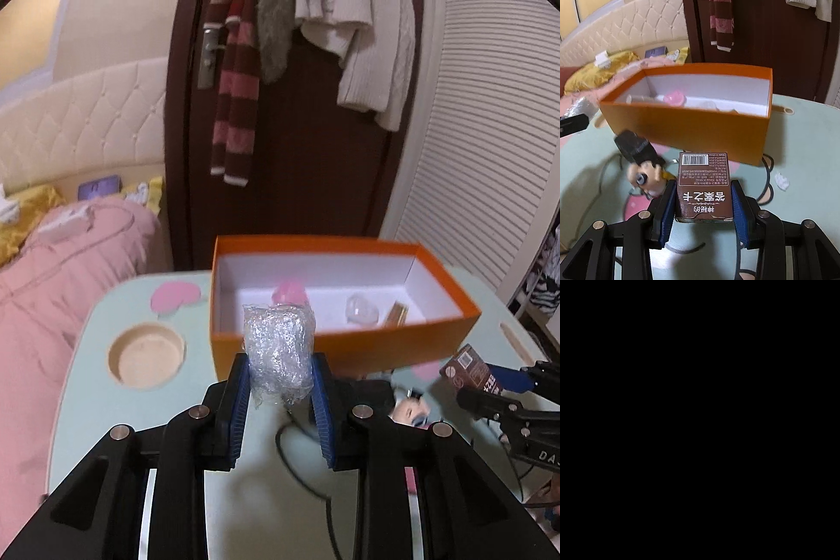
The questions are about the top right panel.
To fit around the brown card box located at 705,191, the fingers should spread 0.038 meters.
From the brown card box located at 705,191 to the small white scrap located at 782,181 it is 0.096 meters.
